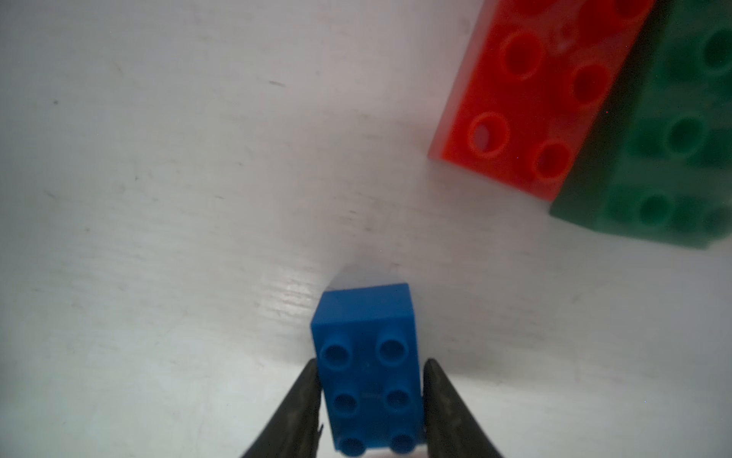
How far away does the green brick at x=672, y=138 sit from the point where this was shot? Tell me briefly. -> Around 62 millimeters.
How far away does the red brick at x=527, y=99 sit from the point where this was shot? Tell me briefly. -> Around 60 millimeters.
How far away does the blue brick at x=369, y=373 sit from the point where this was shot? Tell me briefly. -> Around 79 millimeters.
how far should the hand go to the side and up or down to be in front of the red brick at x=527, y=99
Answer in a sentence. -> You'd go 37 millimeters to the right and 86 millimeters up.
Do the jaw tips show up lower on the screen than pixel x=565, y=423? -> No.
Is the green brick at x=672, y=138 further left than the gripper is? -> no
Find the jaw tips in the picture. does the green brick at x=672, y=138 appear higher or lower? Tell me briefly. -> In the picture, the green brick at x=672, y=138 appears higher than the jaw tips.
